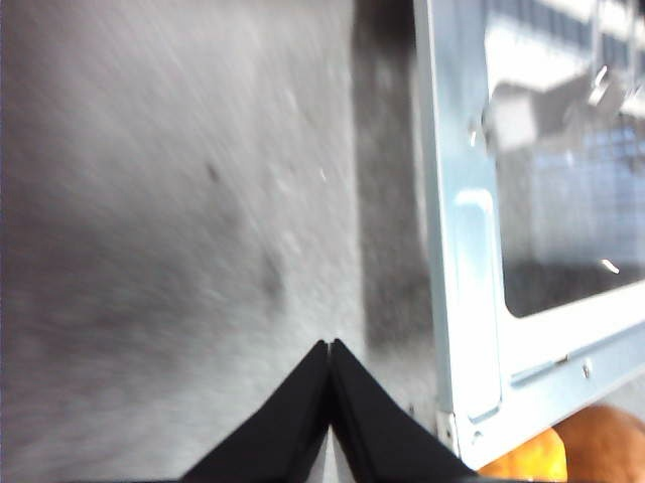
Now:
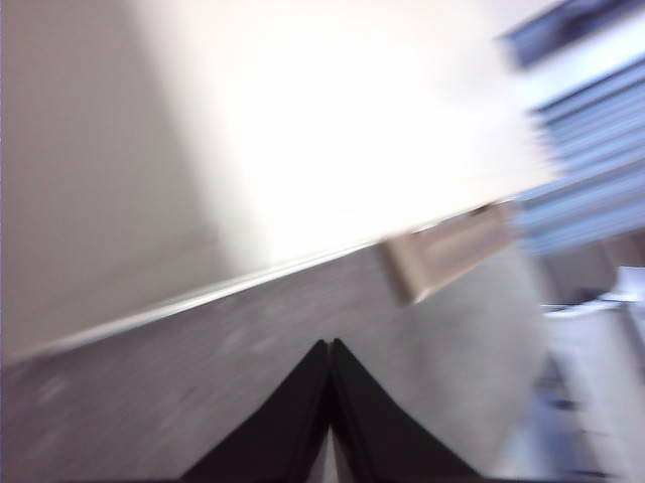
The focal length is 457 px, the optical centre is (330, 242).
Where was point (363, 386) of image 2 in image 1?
on the gripper
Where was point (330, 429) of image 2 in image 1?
on the gripper
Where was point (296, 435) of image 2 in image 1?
on the gripper
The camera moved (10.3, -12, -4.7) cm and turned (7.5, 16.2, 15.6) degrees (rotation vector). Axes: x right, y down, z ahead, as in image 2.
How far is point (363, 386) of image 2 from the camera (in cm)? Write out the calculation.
Same point in image 1: it moves with the camera, so can't triangulate
Estimated depth ≈ 9.3 cm
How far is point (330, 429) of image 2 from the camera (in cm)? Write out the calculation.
Same point in image 1: it moves with the camera, so can't triangulate
Estimated depth ≈ 11.4 cm
